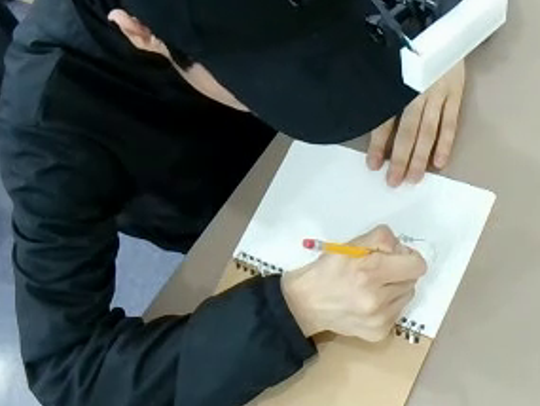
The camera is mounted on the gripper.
Q1. Need to know the nearer one: the point at 0,48 or the point at 425,186.
A1. The point at 425,186 is closest.

Q2. Need to know the nearer one: the point at 44,393 or the point at 2,315.
A2. The point at 44,393 is closest.

Q3. Need to know the nearer one: the point at 287,287 or the point at 252,264.
A3. The point at 287,287 is closest.

